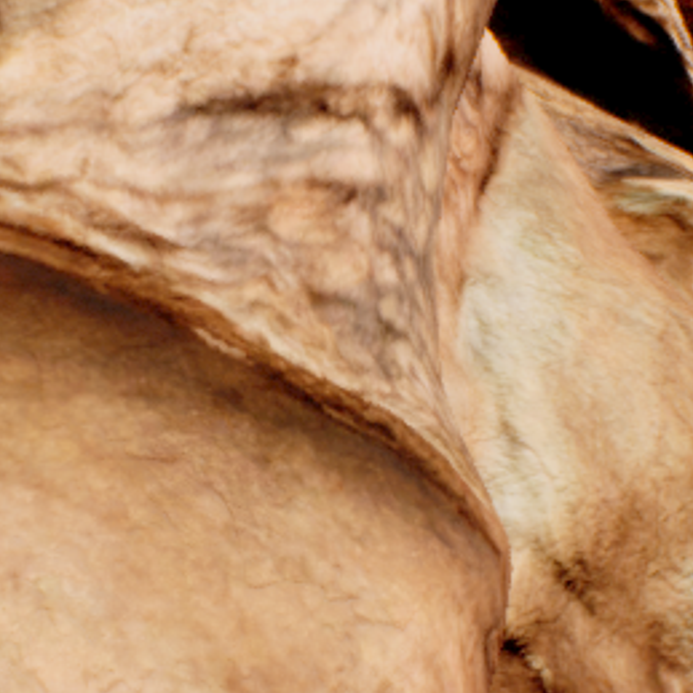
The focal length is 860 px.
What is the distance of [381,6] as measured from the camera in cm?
462

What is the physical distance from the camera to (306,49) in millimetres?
4536

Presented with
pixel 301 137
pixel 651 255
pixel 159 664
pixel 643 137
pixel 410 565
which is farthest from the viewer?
pixel 643 137

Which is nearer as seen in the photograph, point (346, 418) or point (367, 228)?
point (346, 418)

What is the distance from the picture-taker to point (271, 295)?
4062mm

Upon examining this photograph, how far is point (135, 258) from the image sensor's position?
4.09 meters

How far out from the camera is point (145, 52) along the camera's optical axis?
4.66 metres

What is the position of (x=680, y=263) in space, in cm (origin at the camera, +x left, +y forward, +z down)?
(-291, 820, -66)

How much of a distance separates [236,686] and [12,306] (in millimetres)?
1927

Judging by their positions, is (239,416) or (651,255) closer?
(239,416)

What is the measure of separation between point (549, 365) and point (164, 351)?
115 inches

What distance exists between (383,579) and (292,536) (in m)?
0.41

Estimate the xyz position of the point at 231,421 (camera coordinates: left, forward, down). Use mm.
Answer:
(503, 3598, 333)

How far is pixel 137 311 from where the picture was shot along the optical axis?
152 inches

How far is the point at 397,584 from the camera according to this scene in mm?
3425

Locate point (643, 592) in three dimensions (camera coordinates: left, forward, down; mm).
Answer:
(-1929, 5758, 1659)

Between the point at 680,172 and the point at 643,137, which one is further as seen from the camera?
the point at 643,137

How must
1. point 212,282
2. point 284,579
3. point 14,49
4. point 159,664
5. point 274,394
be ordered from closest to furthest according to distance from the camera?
point 159,664 < point 284,579 < point 274,394 < point 212,282 < point 14,49

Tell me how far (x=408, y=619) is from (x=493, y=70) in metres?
4.80

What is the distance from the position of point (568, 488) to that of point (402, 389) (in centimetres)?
192

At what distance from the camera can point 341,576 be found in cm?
335

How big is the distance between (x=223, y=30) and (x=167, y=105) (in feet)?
1.60

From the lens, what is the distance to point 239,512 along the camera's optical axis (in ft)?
11.0
